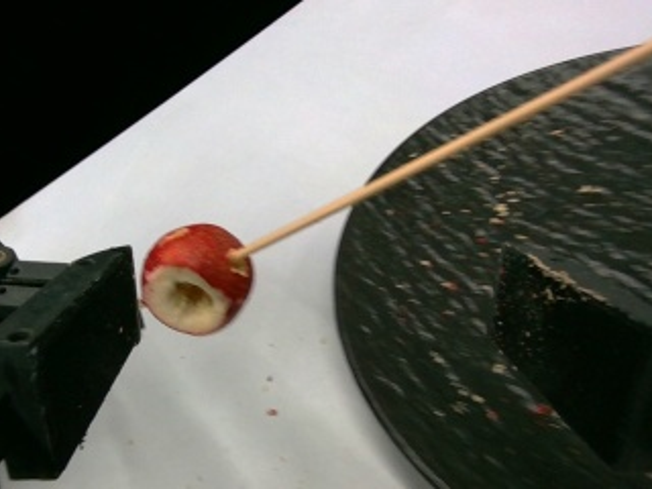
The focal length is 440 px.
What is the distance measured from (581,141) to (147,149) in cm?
31.4

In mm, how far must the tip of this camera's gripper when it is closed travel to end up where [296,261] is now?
108

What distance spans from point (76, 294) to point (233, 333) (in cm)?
13.6

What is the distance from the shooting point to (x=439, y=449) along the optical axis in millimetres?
124

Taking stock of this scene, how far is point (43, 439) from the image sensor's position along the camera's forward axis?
6.1 cm

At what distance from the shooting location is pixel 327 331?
186 mm

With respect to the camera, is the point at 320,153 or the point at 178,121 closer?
the point at 320,153

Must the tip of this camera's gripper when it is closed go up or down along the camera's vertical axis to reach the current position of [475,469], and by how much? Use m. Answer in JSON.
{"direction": "down", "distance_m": 0.052}

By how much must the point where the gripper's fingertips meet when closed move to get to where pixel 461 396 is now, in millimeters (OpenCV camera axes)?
(42, 39, 24)

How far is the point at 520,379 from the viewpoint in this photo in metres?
0.14

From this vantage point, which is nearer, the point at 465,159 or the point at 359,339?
the point at 359,339

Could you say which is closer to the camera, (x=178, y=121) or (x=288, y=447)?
(x=288, y=447)

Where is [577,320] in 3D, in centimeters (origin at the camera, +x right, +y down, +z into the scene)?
(4.1, 1.2, 7.6)

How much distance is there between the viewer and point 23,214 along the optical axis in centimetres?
37.3

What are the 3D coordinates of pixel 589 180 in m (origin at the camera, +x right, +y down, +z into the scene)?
(0.101, -0.025, 0.180)

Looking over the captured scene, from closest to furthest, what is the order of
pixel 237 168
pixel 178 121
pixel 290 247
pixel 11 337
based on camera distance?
pixel 11 337 < pixel 290 247 < pixel 237 168 < pixel 178 121

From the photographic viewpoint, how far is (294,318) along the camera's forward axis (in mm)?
197

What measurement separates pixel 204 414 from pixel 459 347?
0.345ft

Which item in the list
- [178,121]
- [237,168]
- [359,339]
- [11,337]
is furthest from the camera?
[178,121]

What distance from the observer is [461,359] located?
147 mm

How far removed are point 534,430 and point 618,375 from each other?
6.7cm

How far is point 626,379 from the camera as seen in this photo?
67 mm

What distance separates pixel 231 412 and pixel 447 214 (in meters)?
0.12

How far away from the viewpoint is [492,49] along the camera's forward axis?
28.7 cm

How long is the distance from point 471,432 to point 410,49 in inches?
10.84

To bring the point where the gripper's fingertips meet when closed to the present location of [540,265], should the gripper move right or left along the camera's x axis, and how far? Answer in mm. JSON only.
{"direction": "right", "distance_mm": 41}

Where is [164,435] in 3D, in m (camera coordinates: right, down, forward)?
(-0.068, 0.080, 0.179)
